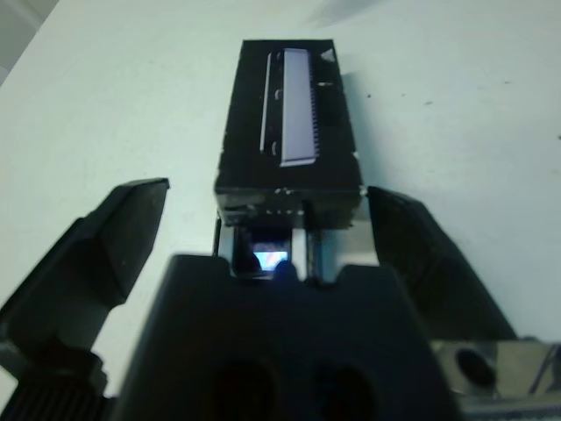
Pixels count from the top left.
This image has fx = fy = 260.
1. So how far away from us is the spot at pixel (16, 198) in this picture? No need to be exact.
27 cm
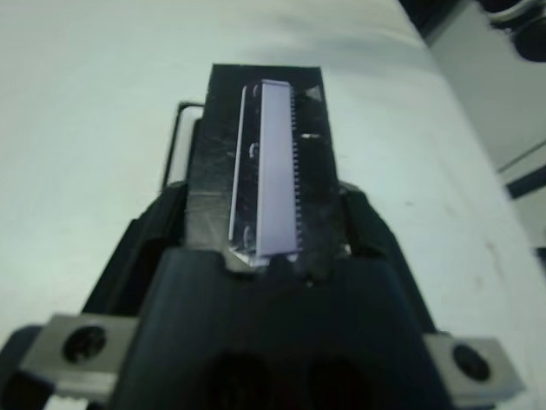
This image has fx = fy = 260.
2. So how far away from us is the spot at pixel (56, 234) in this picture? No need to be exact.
12 cm
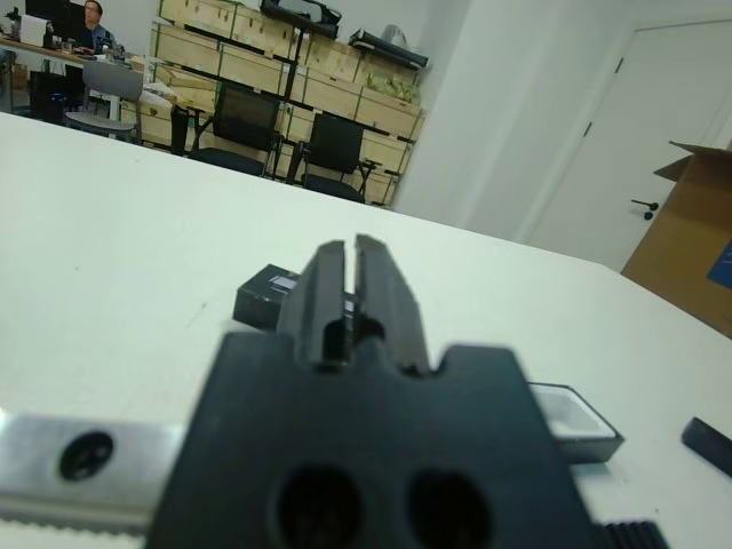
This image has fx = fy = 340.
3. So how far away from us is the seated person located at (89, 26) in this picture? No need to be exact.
232 cm
